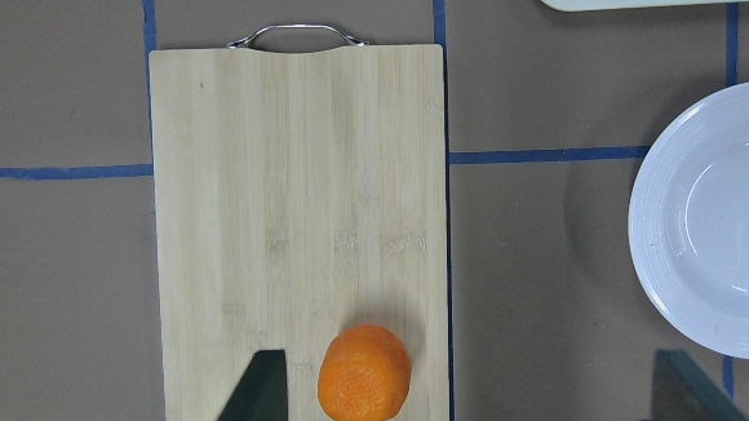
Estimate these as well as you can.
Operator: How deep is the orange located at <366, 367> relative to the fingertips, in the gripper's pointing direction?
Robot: 27.7 cm
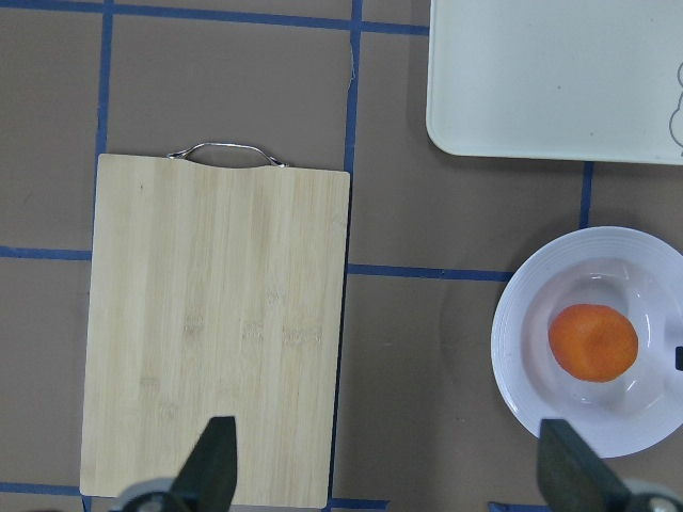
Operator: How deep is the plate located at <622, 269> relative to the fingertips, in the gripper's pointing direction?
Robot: 33.0 cm
